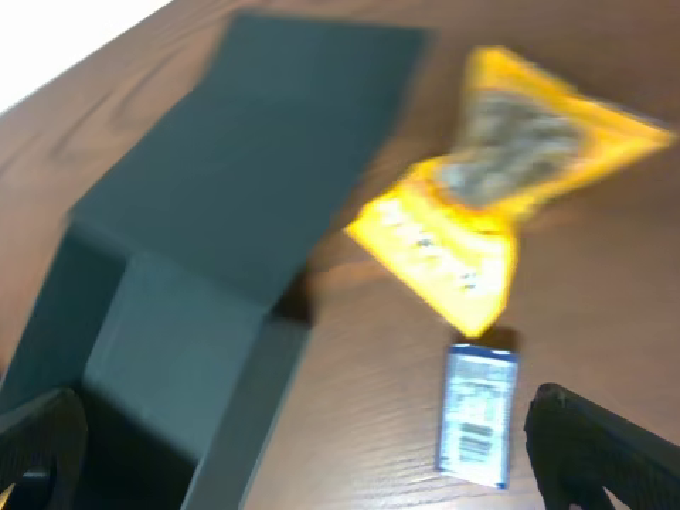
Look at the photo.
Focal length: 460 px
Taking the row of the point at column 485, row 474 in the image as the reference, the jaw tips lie above it.
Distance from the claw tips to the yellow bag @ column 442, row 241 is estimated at 209 mm.
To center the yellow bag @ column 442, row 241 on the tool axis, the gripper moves 85 mm to the right and 39 mm down.
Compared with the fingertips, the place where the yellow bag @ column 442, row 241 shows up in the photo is higher.
